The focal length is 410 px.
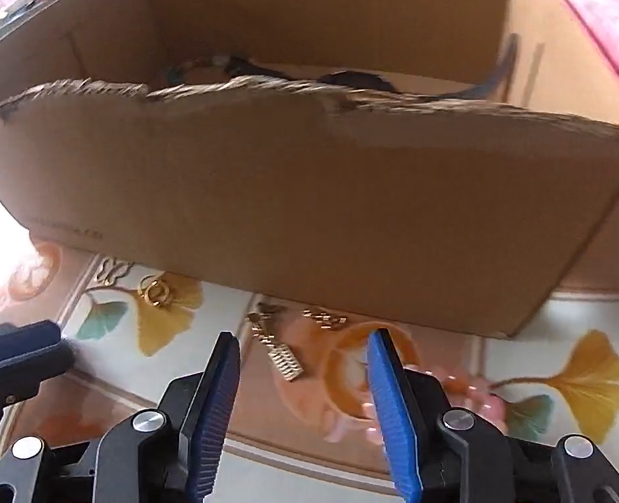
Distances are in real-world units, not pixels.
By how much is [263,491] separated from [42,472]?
10.5cm

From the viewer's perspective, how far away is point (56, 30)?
0.198 m

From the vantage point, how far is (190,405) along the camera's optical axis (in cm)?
8.5

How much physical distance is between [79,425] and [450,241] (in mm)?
177

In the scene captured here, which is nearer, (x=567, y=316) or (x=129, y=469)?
(x=129, y=469)

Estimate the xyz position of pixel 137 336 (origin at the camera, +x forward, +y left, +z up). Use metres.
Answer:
(0.187, 0.085, -0.042)

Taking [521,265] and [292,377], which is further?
[292,377]

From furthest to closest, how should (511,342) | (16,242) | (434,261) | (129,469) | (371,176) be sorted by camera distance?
1. (16,242)
2. (511,342)
3. (434,261)
4. (371,176)
5. (129,469)

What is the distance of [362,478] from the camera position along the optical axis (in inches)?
5.63

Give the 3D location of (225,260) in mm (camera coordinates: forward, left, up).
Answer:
(172, 36, -4)

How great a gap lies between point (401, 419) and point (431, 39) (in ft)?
0.856

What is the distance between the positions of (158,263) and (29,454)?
14.4 cm

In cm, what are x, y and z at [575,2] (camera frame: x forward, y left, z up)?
(41.6, -39.0, 36.0)

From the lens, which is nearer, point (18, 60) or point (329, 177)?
point (329, 177)

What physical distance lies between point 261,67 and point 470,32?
0.526 feet

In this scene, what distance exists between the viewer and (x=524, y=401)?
0.495ft

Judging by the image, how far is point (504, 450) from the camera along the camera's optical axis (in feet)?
0.215

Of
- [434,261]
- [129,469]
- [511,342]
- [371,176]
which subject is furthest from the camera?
[511,342]

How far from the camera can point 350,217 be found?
4.83 inches

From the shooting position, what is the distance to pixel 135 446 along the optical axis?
0.068 metres

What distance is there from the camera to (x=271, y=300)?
0.190m

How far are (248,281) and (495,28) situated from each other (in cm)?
23.5

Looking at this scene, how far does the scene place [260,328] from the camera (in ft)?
0.602
